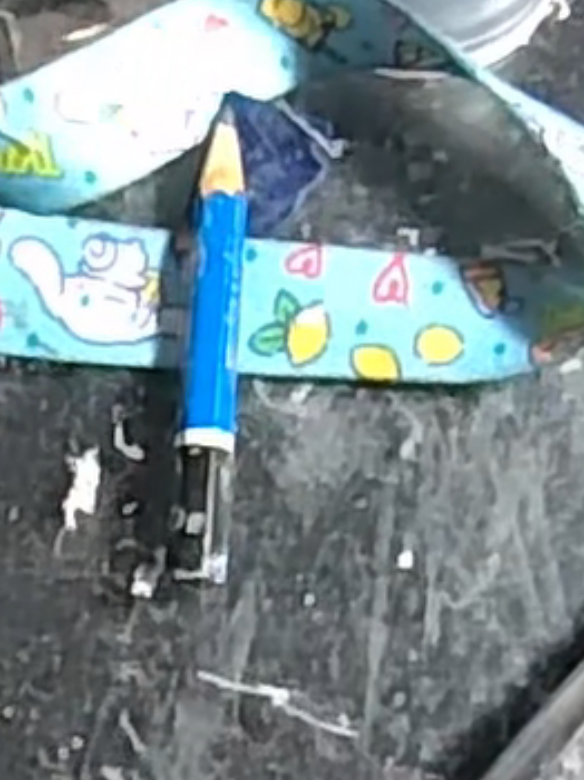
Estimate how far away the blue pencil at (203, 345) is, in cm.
20.4
